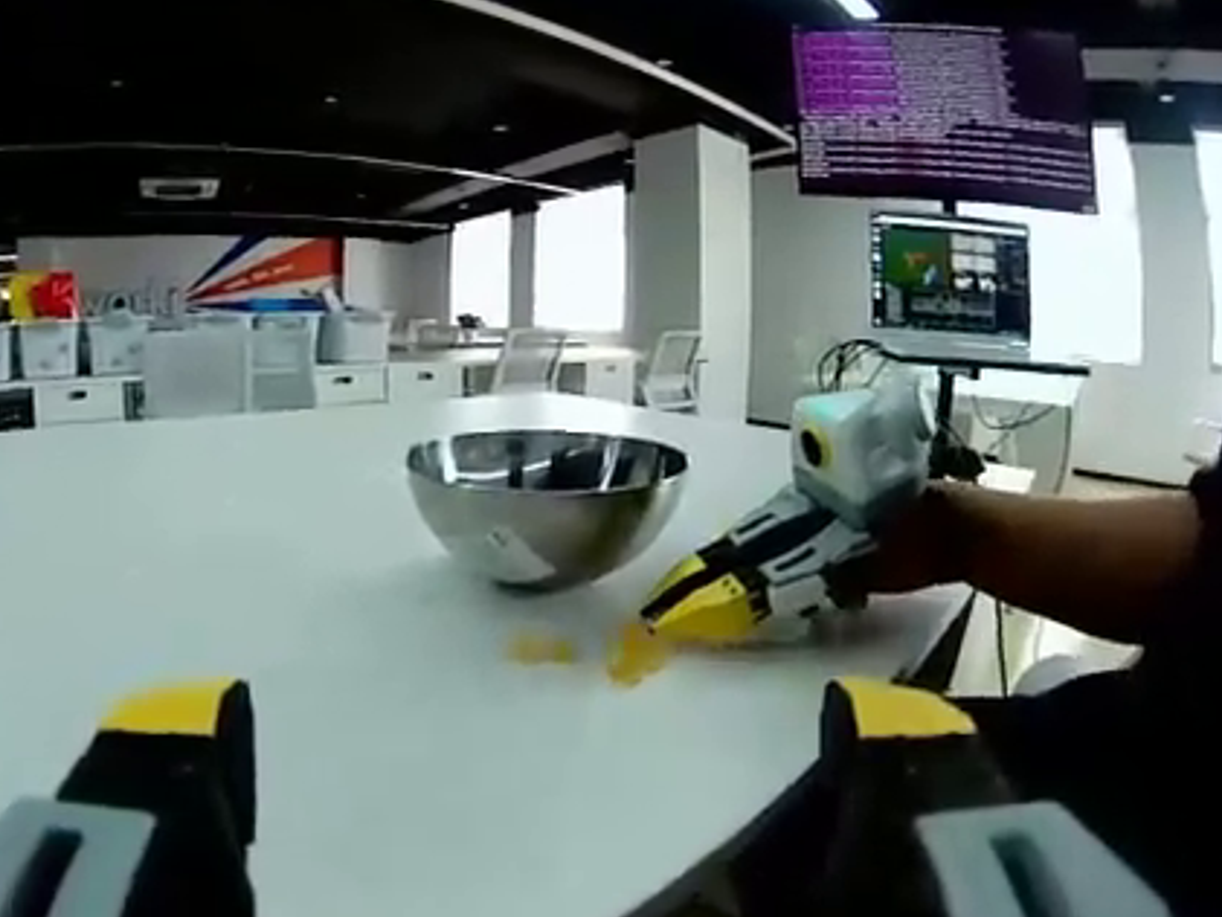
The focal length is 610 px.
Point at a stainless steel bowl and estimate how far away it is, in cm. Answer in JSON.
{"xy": [541, 509], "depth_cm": 33.8}
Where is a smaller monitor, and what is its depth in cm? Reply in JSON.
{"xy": [947, 277], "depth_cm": 95.0}
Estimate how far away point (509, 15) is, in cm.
290.0
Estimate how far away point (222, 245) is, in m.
6.327
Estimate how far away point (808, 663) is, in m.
0.299
